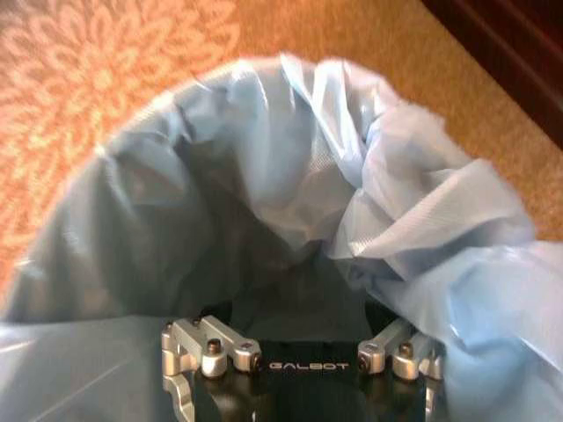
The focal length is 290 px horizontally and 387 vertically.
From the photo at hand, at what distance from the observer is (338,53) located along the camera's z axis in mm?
440

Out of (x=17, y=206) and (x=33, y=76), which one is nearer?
(x=17, y=206)

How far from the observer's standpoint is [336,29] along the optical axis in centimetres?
44.9

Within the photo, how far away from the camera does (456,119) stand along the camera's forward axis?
1.335ft

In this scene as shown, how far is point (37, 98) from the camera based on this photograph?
44.8 centimetres

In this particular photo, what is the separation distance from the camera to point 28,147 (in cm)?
43.0

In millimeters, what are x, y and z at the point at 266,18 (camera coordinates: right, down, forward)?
(-31, -237, 460)

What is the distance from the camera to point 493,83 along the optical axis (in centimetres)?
41.5

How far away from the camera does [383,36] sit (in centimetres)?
44.2

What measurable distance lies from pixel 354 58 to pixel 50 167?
47.1cm

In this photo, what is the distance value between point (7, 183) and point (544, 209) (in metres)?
0.748

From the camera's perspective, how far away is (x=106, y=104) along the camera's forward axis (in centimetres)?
44.0

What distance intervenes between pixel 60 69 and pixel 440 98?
0.590 m

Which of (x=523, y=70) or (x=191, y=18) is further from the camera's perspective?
(x=191, y=18)

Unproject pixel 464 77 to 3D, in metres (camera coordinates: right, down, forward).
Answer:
(0.263, -0.151, 0.420)

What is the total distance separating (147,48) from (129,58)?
0.030 metres
